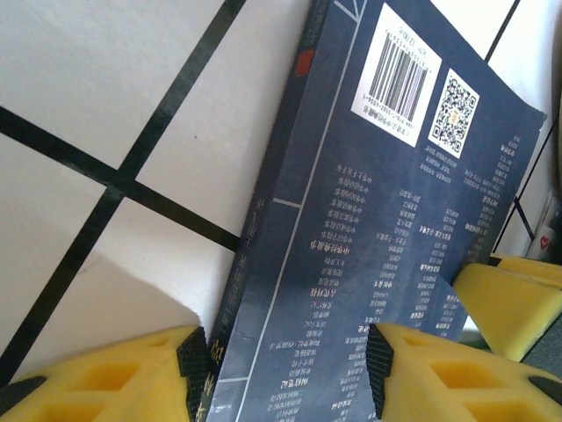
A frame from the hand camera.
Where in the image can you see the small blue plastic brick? I can't spot any small blue plastic brick.
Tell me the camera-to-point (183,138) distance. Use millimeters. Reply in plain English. The depth of point (183,138) is 77 mm.
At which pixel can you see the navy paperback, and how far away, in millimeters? (378,220), 111 mm
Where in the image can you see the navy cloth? I can't tell, because I don't see any navy cloth.
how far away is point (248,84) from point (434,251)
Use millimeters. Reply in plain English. The direct distance between point (434,251) and point (248,84) works out to 99 mm.
